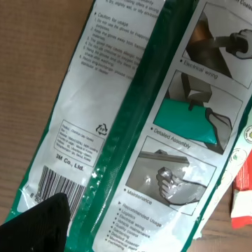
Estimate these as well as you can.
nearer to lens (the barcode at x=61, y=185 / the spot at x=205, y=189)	The spot at x=205, y=189.
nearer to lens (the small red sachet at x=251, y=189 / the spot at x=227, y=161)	The spot at x=227, y=161.
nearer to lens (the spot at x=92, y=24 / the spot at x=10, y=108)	The spot at x=92, y=24.
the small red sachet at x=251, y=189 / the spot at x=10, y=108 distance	20 centimeters.
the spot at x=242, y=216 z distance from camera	18 centimeters.
